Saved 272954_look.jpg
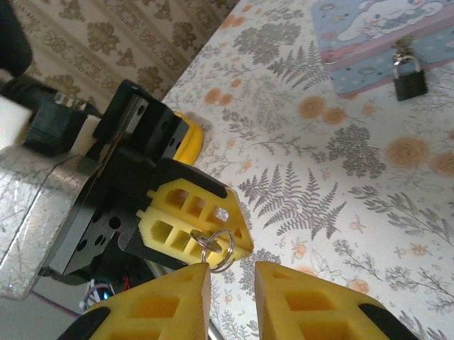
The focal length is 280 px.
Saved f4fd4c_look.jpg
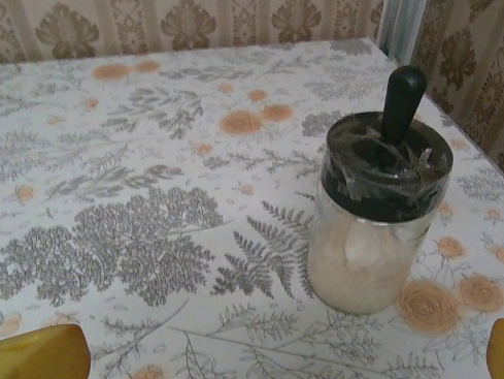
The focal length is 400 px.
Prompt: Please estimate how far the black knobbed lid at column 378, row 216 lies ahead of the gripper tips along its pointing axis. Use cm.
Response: 10

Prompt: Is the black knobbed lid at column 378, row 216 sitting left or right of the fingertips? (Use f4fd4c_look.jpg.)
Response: right

